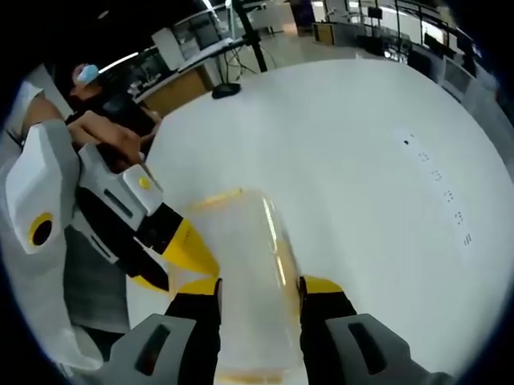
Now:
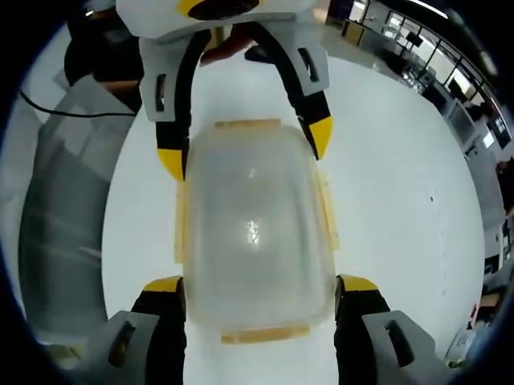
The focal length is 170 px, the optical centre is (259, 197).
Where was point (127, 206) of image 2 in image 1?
hidden
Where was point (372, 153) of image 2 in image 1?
[317, 128]
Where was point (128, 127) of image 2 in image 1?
hidden
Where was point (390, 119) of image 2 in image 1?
[342, 93]
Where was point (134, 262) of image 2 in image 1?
hidden
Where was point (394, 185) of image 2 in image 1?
[348, 145]
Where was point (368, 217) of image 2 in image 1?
[316, 180]
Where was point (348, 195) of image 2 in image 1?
[292, 168]
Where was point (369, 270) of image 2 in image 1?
[329, 228]
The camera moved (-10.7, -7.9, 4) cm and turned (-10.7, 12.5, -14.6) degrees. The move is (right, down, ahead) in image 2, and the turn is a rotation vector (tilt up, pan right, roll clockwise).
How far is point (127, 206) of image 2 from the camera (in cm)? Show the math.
In image 1: hidden, so can't triangulate
Depth: about 18.7 cm
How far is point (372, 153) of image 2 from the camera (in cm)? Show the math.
In image 1: (317, 128)
Lens distortion: too large to triangulate
Depth: about 23.2 cm
